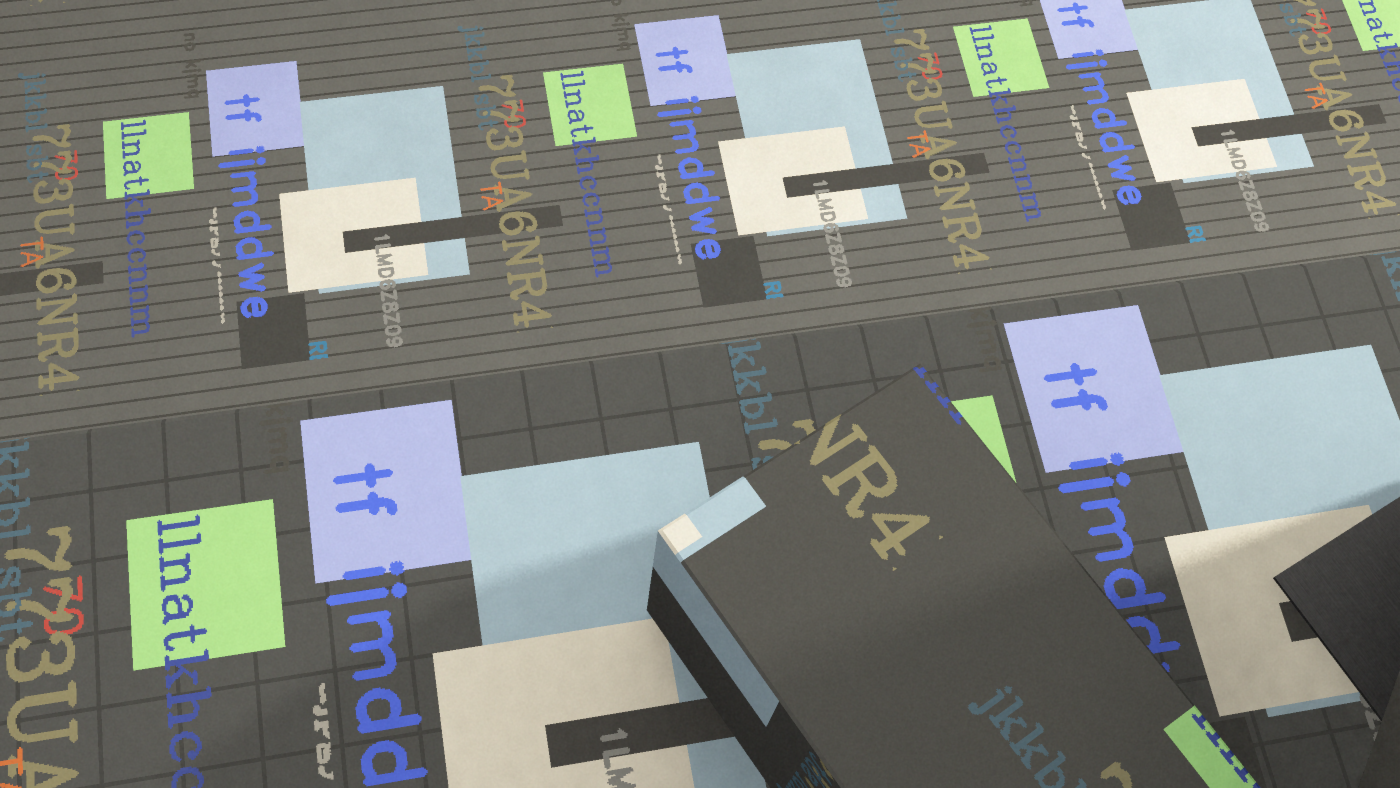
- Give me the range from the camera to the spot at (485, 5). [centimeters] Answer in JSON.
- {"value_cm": 131.2}
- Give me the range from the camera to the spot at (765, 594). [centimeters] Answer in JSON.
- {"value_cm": 36.5}
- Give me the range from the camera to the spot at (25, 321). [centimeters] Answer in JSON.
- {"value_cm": 117.3}
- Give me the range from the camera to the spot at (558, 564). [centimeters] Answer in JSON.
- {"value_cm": 43.5}
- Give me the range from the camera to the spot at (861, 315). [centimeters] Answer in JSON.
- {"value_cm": 122.2}
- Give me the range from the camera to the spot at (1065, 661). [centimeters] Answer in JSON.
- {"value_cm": 36.3}
